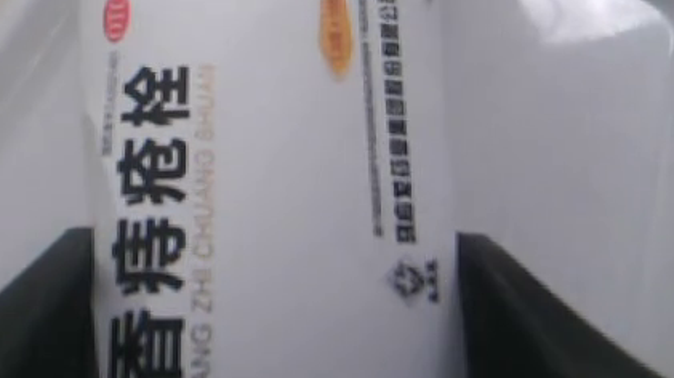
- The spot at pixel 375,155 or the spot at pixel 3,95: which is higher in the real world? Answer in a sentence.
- It's the spot at pixel 375,155.
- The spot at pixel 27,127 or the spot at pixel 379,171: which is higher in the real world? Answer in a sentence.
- The spot at pixel 379,171 is higher.
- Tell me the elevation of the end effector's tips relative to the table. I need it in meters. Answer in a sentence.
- The drop is 0.069 m.
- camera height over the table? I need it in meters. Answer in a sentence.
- The camera is at 0.188 m.
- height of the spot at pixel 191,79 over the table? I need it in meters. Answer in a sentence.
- It's 0.095 m up.
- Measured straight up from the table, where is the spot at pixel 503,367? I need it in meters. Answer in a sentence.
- Its height is 0.094 m.
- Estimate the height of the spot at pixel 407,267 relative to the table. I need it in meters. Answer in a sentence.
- Its height is 0.090 m.
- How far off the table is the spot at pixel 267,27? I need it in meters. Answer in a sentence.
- Its height is 0.097 m.
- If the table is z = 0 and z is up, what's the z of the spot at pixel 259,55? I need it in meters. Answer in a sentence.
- Its height is 0.096 m.
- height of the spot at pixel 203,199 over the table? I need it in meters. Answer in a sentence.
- It's 0.092 m up.
